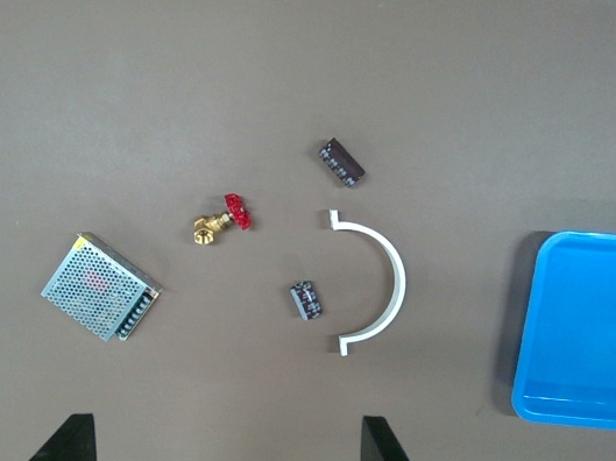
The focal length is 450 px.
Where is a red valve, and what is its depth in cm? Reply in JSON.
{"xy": [241, 215], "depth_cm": 57.0}
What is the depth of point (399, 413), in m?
0.649
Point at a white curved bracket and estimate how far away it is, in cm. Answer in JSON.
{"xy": [339, 225], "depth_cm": 58.9}
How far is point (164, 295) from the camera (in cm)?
63.1
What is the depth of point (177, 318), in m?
0.636
